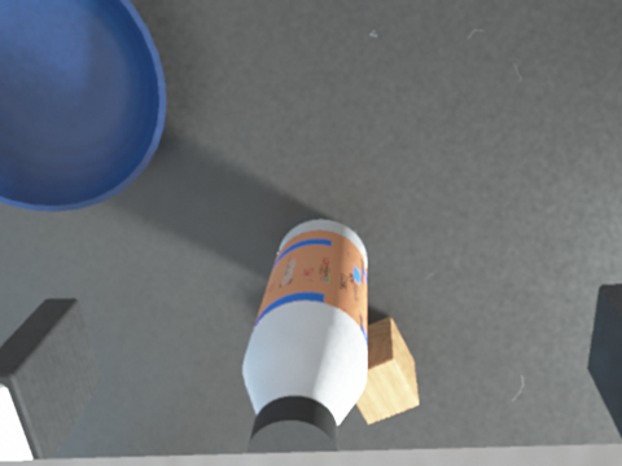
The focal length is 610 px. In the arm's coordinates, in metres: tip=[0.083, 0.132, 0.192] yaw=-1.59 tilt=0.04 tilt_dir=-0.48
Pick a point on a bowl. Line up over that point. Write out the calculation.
Bowl: at (62, 101)
Where the gripper would land: (356, 121)
Error right in the picture ≈ -0.145 m
Error up in the picture ≈ 0.015 m
Picture right, in the arm's axes = (cos(yaw), sin(yaw)) = (cos(-1.59), sin(-1.59)) = (-0.019, -1.000)
Picture up, in the arm's axes = (-sin(yaw), cos(yaw)) = (1.000, -0.019)
Move = error right × picture right + error up × picture up = -0.145 × (-0.019, -1.000) + 0.015 × (1.000, -0.019) = (0.018, 0.145) m
New position = tip + move = (0.083, 0.132) + (0.018, 0.145) = (0.101, 0.277) m
Length of the move = √(0.018² + 0.145²) = 0.146 m
Lined up already (within 0.02 m)? 0.146 ≥ 0.02, so no
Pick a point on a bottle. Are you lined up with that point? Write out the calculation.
Bottle: at (309, 341)
Where the gripper would land: (356, 121)
Error right in the picture ≈ -0.019 m
Error up in the picture ≈ -0.057 m
Picture right, in the arm's axes = (cos(yaw), sin(yaw)) = (cos(-1.59), sin(-1.59)) = (-0.019, -1.000)
Picture up, in the arm's axes = (-sin(yaw), cos(yaw)) = (1.000, -0.019)
Move = error right × picture right + error up × picture up = -0.019 × (-0.019, -1.000) + (-0.057) × (1.000, -0.019) = (-0.057, 0.020) m
New position = tip + move = (0.083, 0.132) + (-0.057, 0.020) = (0.026, 0.152) m
Length of the move = √((-0.057)² + 0.020²) = 0.060 m
Lined up (within 0.02 m)? 0.060 ≥ 0.02, so no
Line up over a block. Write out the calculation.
Block: at (386, 373)
Where the gripper would land: (356, 121)
Error right in the picture ≈ 0.010 m
Error up in the picture ≈ -0.126 m
Picture right, in the arm's axes = (cos(yaw), sin(yaw)) = (cos(-1.59), sin(-1.59)) = (-0.019, -1.000)
Picture up, in the arm's axes = (-sin(yaw), cos(yaw)) = (1.000, -0.019)
Move = error right × picture right + error up × picture up = 0.010 × (-0.019, -1.000) + (-0.126) × (1.000, -0.019) = (-0.126, -0.008) m
New position = tip + move = (0.083, 0.132) + (-0.126, -0.008) = (-0.043, 0.124) m
Length of the move = √((-0.126)² + (-0.008)²) = 0.126 m
Lined up already (within 0.02 m)? 0.126 ≥ 0.02, so no
